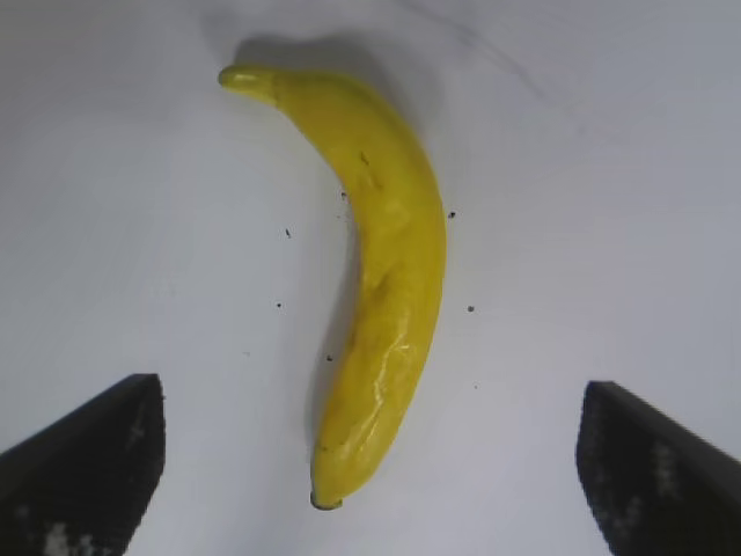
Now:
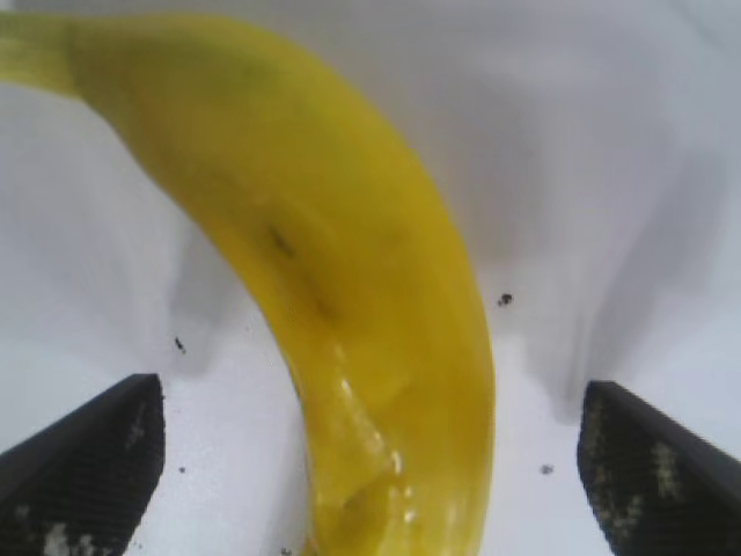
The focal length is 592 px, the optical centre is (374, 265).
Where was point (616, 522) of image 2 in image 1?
on the gripper
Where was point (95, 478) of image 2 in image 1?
on the gripper
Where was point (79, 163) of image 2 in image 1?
[245, 134]
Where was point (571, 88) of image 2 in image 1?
[486, 111]
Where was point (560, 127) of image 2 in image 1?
[481, 130]
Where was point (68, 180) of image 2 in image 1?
[238, 141]
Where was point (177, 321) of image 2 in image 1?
[283, 220]
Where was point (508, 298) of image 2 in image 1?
[455, 215]
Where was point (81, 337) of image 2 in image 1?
[231, 227]
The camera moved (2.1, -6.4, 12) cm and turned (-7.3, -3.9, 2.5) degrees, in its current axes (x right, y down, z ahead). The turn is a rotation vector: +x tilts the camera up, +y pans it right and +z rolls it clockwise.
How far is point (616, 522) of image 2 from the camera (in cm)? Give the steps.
In image 1: it moves with the camera, so can't triangulate
Depth by eye ~ 10.7 cm
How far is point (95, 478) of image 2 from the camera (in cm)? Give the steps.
In image 1: it moves with the camera, so can't triangulate
Depth by eye ~ 9.3 cm
